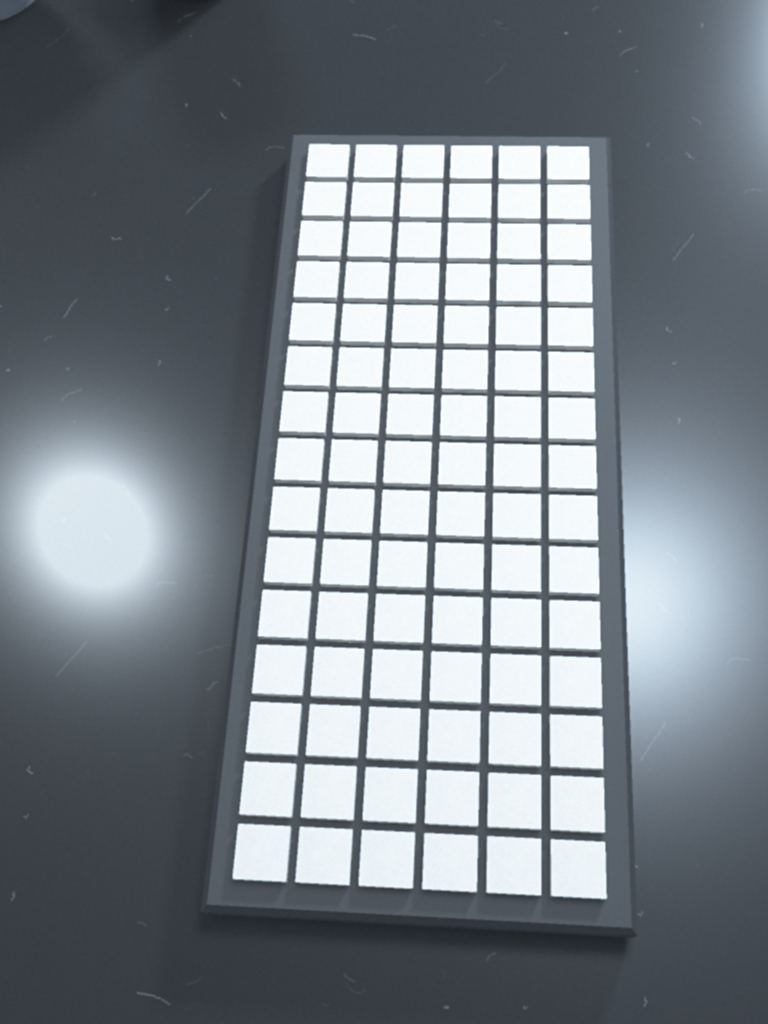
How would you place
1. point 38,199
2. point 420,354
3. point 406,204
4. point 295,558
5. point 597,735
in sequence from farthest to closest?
point 38,199 > point 406,204 > point 420,354 > point 295,558 > point 597,735

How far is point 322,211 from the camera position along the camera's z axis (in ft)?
1.426

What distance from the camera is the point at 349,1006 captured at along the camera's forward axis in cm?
33.5

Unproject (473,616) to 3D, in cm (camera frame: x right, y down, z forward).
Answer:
(2.9, 3.4, 36.5)

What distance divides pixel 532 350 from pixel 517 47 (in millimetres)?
164

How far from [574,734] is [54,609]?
0.184 m

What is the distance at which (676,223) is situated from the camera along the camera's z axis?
1.460 ft

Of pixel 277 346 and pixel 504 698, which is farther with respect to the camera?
pixel 277 346

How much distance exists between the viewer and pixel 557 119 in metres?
0.469

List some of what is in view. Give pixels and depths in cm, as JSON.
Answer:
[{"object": "keyboard", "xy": [434, 551], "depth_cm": 37.8}]

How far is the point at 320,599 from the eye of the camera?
370 mm

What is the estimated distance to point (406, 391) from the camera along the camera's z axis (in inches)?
15.89

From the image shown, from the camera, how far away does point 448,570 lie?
0.372 m

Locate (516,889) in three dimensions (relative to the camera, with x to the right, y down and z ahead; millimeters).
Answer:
(39, 112, 330)

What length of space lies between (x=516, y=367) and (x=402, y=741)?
5.55 inches

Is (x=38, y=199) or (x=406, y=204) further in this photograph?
(x=38, y=199)

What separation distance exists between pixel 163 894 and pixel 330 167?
10.92 inches

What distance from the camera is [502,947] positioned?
34.0cm
